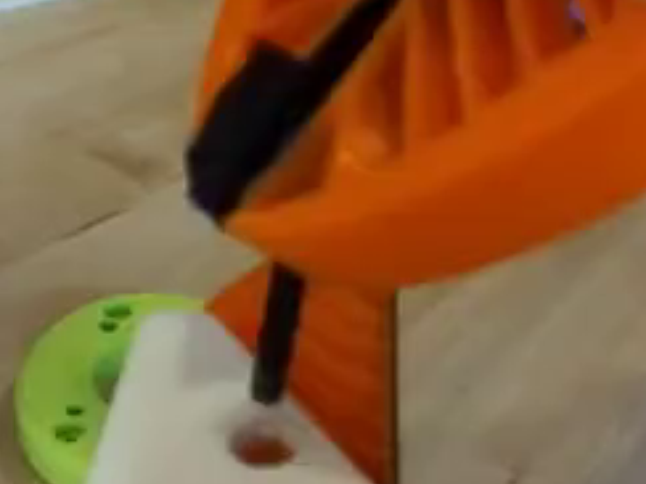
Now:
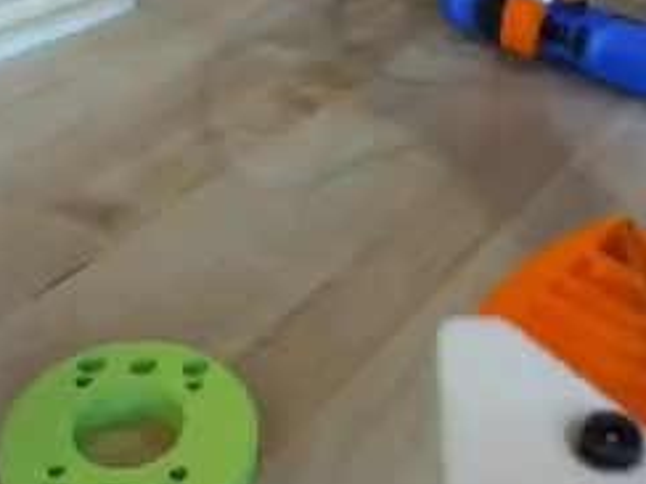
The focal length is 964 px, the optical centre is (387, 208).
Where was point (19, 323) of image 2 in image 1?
[47, 262]
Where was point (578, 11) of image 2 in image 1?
hidden
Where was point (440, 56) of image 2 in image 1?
hidden
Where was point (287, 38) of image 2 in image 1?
hidden
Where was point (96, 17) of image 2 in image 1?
out of view
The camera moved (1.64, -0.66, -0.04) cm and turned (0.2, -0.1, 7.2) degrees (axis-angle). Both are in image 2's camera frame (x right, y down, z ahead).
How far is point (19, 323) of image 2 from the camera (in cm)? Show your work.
Same point in image 1: (47, 262)
Lens distortion: small
Without the rotation = (47, 262) rotated by (-0.2, 0.1, -7.2) degrees = (58, 307)
Disparity in x = 58 - 19 = 39 px
Pixels from centre = 58 - 387 = -329 px
Depth = (focal length × move right - pixels from centre × move ahead) / disparity = (964 × 1.64 - (-329) × (-0.04)) / 39 = (1580.96 - 13.16) / 39 = 1567.8 / 39 = 40.2 cm
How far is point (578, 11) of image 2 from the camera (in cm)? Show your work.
Same point in image 1: hidden, so can't triangulate
Estimated depth ≈ 59.9 cm
